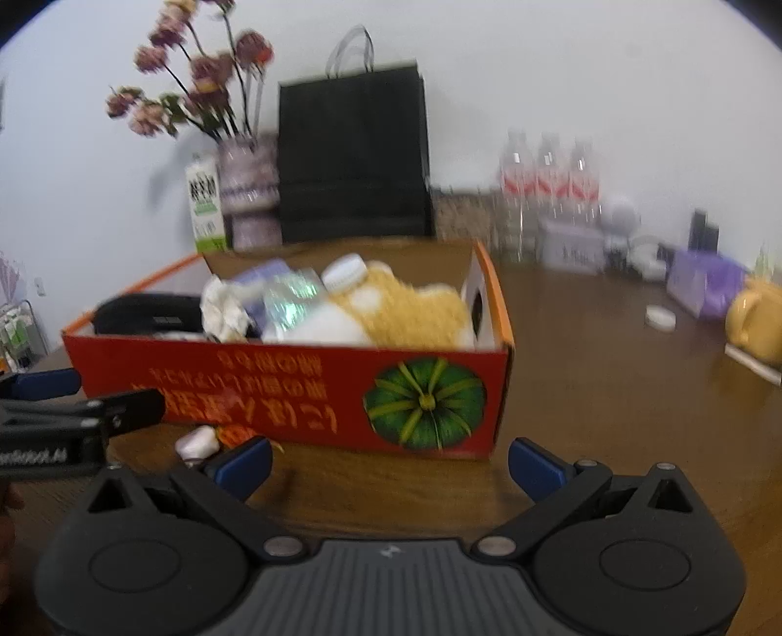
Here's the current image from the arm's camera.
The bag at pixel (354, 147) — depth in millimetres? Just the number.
524
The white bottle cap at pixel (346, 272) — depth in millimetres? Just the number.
230
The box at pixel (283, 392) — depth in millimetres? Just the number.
186
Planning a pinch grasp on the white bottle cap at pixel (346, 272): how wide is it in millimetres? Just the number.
30
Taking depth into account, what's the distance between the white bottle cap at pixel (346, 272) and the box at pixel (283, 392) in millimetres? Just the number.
89
